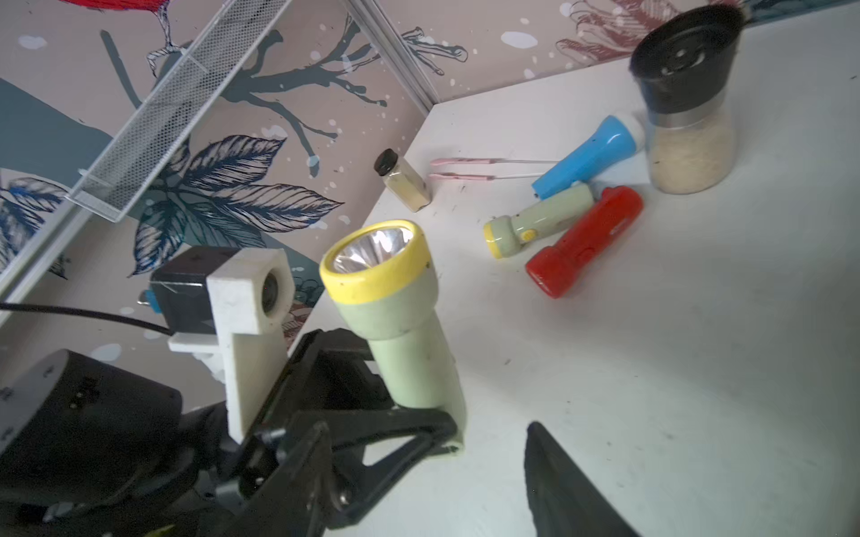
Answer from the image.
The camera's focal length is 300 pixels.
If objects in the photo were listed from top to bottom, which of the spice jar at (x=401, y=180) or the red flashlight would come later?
the red flashlight
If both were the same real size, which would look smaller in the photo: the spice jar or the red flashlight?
the spice jar
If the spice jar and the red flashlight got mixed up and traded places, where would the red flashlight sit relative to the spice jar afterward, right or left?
left
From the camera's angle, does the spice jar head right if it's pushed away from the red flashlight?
no
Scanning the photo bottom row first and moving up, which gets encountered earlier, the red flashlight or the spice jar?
the red flashlight
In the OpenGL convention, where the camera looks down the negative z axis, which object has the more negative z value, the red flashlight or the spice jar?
the spice jar
